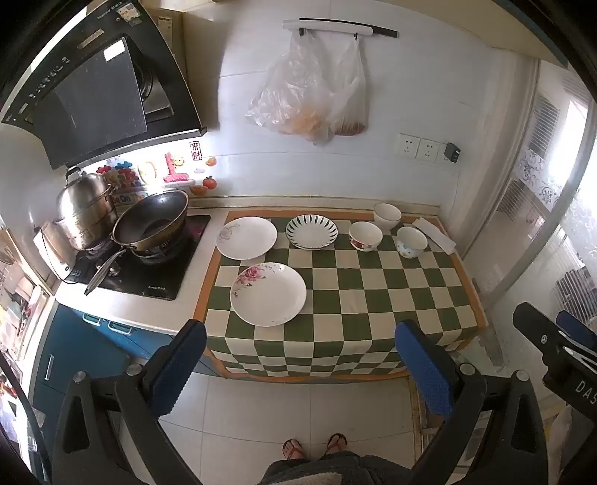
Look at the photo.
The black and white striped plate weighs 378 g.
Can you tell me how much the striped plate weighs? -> The striped plate weighs 378 g.
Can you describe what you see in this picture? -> A kitchen seen from above, with plates and bowls on a green and white checkered tablecloth beside a black stove holding cookware, and a person's feet in sandals below.
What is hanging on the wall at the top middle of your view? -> White plastic bags
Camera-to-worktop at (429,299) range? In cm, please. -> ~62.5 cm
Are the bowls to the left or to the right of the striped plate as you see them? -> Right
